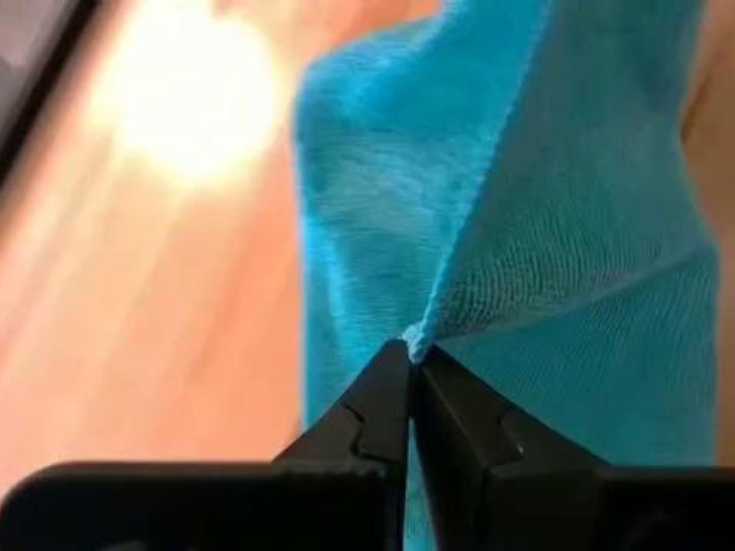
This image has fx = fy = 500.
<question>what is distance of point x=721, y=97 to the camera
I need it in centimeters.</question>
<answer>18.6 centimeters</answer>
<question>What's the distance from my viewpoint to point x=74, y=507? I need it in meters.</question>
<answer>0.035 meters</answer>
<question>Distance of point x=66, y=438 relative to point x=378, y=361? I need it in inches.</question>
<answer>10.2 inches</answer>
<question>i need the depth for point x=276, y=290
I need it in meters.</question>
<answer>0.243 meters</answer>
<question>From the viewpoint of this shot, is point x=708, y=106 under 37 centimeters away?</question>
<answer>yes</answer>
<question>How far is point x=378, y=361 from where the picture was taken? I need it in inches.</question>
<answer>3.6 inches</answer>
